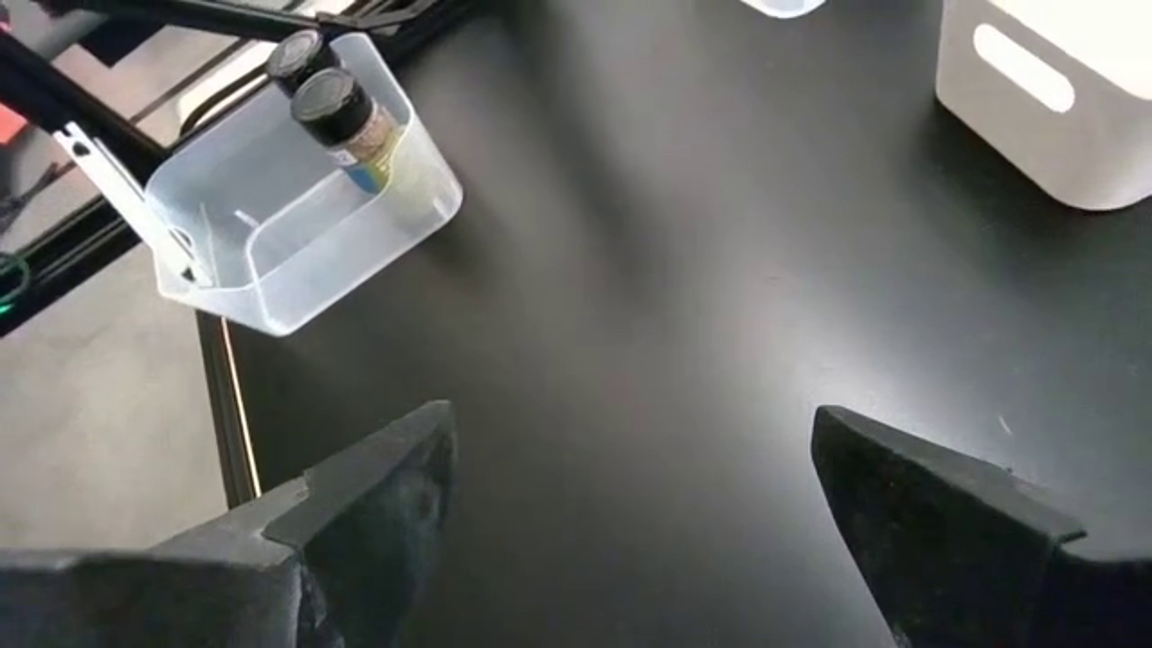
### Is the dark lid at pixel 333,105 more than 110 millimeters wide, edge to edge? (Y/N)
N.

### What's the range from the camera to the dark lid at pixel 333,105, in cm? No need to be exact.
35 centimeters, roughly.

